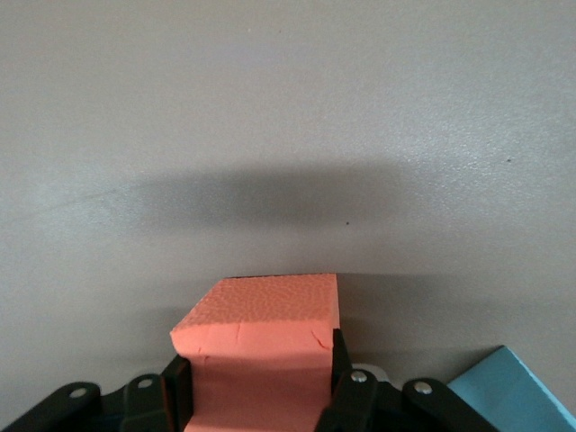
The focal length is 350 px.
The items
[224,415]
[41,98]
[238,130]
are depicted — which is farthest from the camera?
[41,98]

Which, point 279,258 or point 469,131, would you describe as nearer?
point 469,131

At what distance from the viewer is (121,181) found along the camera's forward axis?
0.19 m

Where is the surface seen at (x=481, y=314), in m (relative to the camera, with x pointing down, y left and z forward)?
(0.044, -0.086, 0.155)

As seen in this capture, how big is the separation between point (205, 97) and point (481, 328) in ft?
0.56

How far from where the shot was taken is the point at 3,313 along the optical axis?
218mm

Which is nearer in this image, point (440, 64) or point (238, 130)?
point (440, 64)

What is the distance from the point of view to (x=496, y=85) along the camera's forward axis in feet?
0.47

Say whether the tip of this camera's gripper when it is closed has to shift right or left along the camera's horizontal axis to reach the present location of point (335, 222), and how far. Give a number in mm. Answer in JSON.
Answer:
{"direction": "right", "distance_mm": 32}

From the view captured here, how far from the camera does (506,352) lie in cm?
15.2

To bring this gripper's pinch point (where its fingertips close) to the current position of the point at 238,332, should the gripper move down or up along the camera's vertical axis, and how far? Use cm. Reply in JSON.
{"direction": "up", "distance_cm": 2.1}

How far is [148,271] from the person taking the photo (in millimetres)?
191

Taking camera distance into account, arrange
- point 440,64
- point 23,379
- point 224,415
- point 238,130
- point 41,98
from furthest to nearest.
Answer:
1. point 23,379
2. point 41,98
3. point 238,130
4. point 440,64
5. point 224,415

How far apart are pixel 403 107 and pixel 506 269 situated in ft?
0.28

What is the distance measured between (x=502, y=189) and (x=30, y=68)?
0.25 m

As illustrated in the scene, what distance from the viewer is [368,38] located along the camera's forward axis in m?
0.15

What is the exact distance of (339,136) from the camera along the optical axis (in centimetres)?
16.1

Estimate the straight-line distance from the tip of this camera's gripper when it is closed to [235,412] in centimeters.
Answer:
4.3

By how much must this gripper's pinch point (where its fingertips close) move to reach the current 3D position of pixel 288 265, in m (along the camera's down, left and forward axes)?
(-0.036, -0.010, 0.010)

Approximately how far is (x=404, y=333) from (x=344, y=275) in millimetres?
39

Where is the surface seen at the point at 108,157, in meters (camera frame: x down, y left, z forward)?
(-0.033, 0.099, 0.189)

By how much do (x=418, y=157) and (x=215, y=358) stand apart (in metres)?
0.12

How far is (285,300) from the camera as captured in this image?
13.6cm

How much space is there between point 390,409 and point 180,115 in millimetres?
157

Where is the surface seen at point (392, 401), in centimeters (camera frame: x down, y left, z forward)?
(5.8, -3.2, 10.8)

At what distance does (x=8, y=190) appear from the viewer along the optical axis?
0.21 metres

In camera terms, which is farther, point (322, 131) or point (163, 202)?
point (163, 202)
